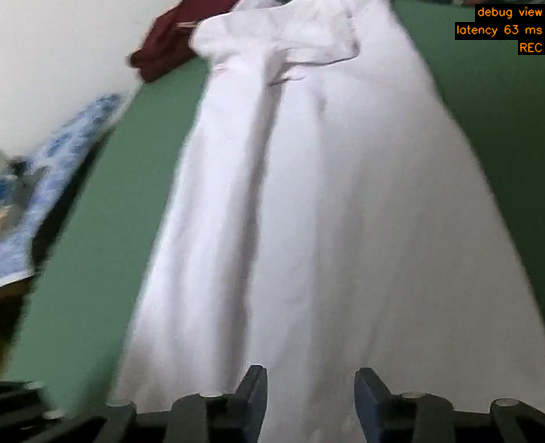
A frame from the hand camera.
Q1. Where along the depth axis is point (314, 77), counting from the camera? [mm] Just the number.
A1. 393

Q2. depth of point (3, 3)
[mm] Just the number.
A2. 700

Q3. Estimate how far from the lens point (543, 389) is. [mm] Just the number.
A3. 150

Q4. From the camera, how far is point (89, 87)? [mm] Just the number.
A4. 878

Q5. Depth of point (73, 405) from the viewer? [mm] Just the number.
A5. 292

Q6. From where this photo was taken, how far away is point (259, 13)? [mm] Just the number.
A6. 502

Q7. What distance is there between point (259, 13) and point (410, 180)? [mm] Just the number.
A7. 359

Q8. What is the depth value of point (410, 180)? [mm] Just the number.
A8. 259

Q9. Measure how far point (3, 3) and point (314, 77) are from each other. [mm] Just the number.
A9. 783

